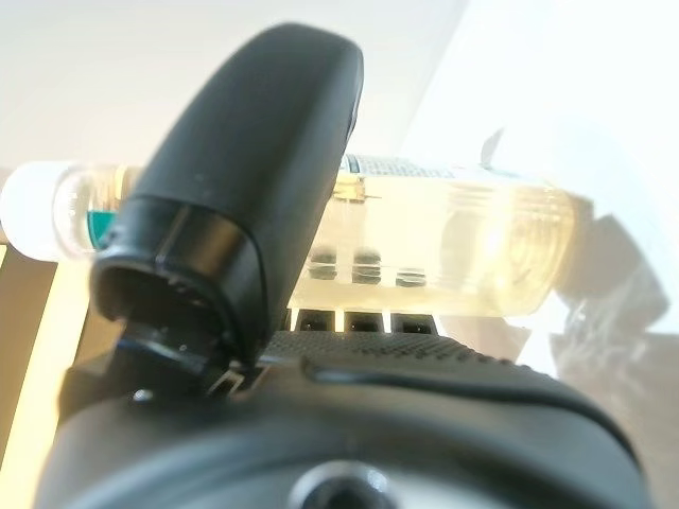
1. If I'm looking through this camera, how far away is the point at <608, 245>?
Approximately 0.090 metres.
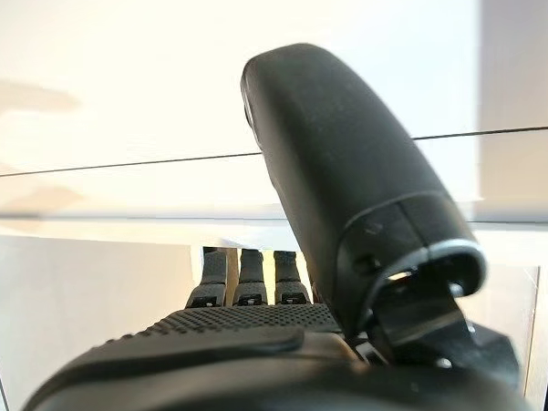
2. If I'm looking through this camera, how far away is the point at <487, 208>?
Approximately 0.159 metres.
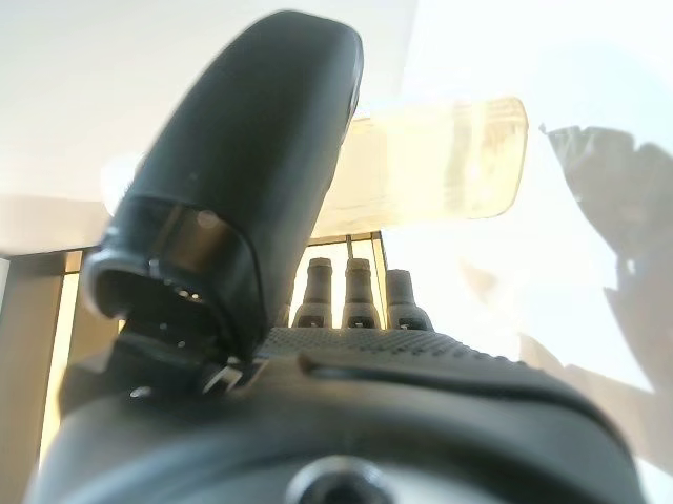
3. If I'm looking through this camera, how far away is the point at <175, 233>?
Approximately 0.043 metres.
